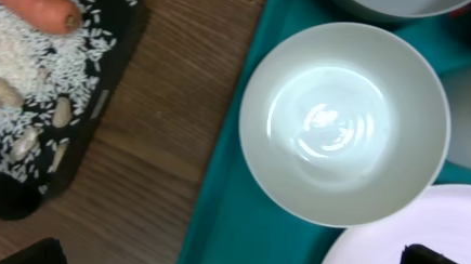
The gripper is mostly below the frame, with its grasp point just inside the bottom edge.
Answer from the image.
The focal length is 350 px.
| required lateral move for the black tray seen at x=8, y=198 | left |
| end effector line-up move for the carrot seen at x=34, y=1 (centimeters; use signs: + is right and down) | -13.5, -4.9 |
| the white bowl seen at x=344, y=111 lateral side relative to the gripper | right |
| the black tray seen at x=8, y=198 forward offset from fingertips along the gripper's axis (centimeters) | 13.3 |
